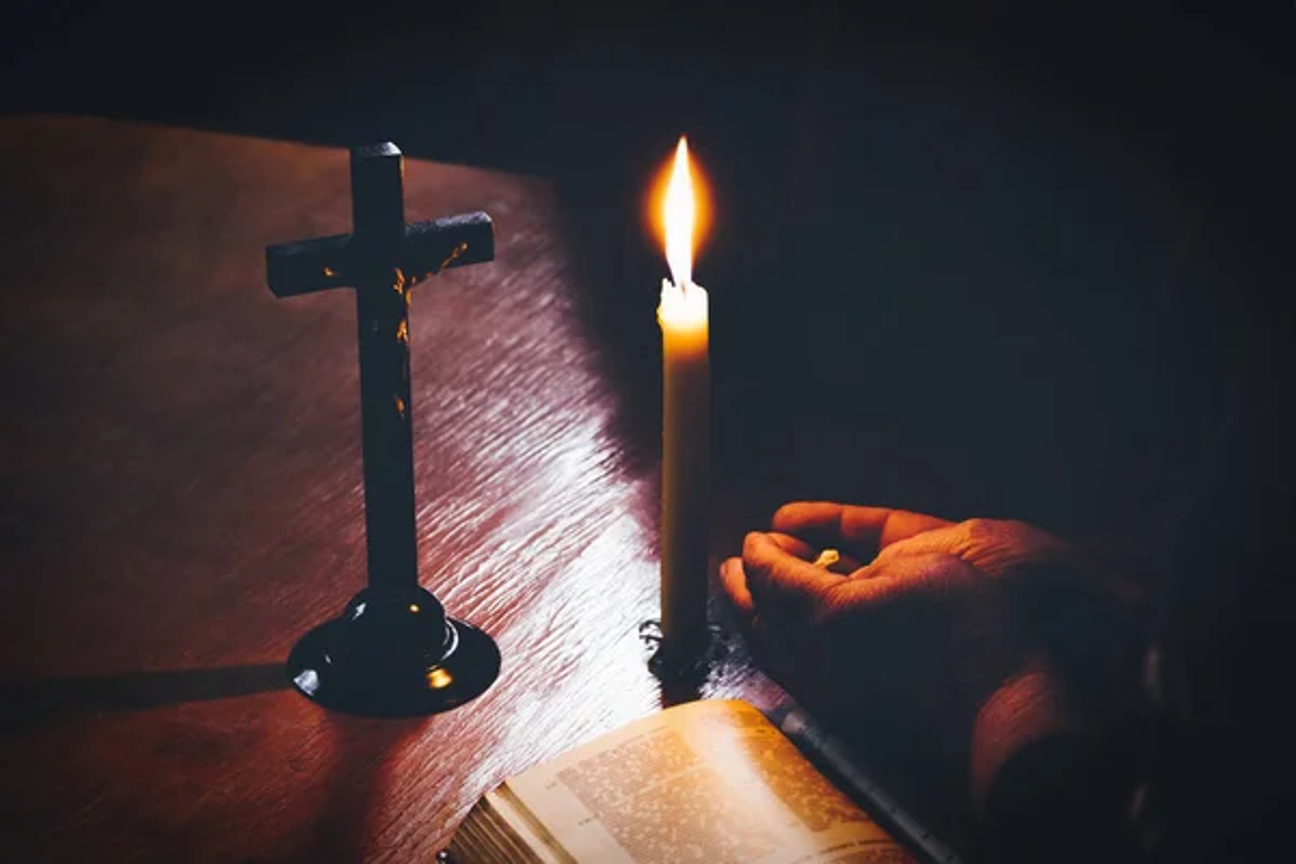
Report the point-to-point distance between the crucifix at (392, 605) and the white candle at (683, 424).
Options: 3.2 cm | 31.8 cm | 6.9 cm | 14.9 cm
14.9 cm
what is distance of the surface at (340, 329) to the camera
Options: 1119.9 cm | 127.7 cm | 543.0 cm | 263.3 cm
127.7 cm
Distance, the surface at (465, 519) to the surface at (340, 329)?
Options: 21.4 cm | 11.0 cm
21.4 cm
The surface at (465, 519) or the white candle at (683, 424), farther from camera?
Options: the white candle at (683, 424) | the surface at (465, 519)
the surface at (465, 519)
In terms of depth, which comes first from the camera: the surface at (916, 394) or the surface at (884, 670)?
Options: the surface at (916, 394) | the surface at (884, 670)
the surface at (884, 670)
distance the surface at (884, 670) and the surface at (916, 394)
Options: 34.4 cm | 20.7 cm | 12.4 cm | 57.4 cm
34.4 cm
